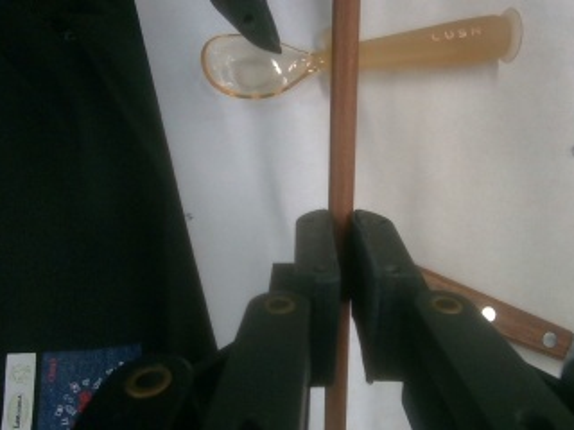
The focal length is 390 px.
[INFO] farther from lens, the surface at (390, 296) or the surface at (108, 300): the surface at (108, 300)
[INFO] the surface at (454, 147) depth estimate: 16.5 cm
[INFO] larger camera distance the surface at (113, 223) or the surface at (501, 45): the surface at (113, 223)
